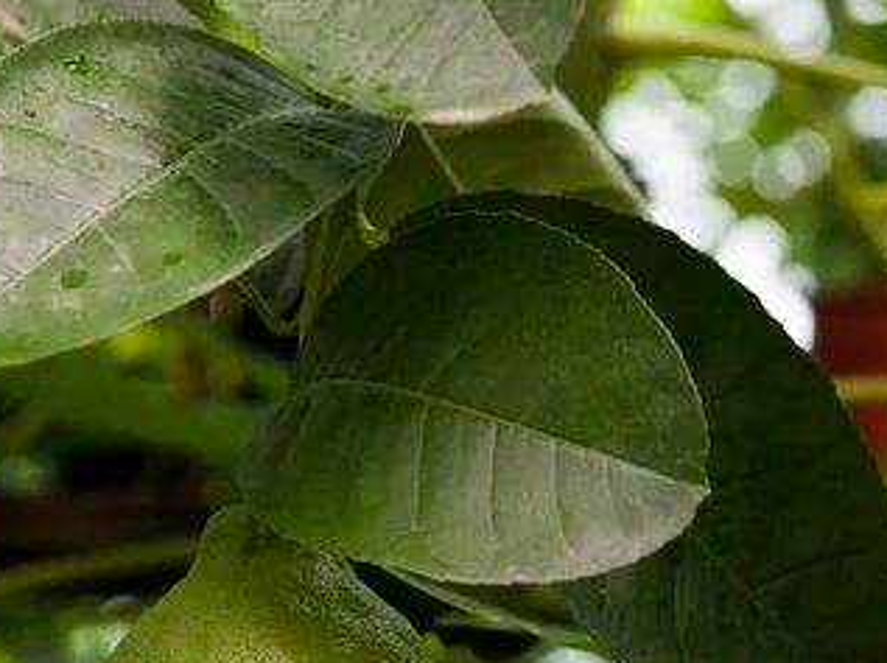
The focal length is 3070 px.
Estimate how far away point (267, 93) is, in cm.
56.8
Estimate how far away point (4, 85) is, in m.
0.532
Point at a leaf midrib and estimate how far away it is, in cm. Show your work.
Position in the image: (493, 421)
Edges: (297, 387), (706, 488)
Apparent size = sqrt((706 - 297)^2 + (488 - 387)^2) = 421 px
Real size: about 7.6 cm
Distance from the camera = focal length * real size / apparent size = 3070 * 7.6 / 421 = 55.4 cm
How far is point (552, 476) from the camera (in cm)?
52.5
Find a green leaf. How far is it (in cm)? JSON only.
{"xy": [104, 188], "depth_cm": 52.8}
